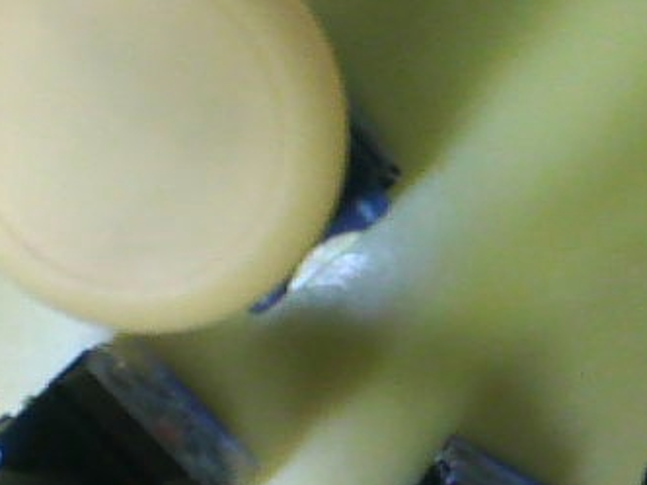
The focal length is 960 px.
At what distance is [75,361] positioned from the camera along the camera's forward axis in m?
0.160

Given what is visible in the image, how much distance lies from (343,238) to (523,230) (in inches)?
1.51

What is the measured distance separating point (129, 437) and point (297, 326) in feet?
0.117

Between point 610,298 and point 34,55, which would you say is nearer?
point 34,55

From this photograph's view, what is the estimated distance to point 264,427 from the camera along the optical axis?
16.9 cm

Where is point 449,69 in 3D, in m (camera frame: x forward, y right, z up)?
(0.159, 0.021, 0.029)

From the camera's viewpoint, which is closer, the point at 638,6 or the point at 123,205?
the point at 123,205

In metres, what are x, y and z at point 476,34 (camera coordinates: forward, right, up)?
(0.158, 0.025, 0.034)

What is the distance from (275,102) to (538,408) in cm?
9.2

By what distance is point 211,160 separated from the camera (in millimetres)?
93

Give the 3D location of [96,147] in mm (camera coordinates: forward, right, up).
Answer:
(94, -21, 9)

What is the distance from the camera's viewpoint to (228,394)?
169 millimetres

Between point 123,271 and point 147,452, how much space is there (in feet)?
0.188

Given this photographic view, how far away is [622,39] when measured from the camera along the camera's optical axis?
0.155 meters

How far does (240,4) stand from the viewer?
9.2 centimetres

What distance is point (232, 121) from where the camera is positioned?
92 millimetres

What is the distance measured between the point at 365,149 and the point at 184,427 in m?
0.056

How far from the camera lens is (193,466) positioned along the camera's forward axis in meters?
0.151

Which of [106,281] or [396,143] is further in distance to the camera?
[396,143]

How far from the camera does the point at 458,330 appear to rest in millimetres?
163

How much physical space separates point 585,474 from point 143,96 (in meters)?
0.108
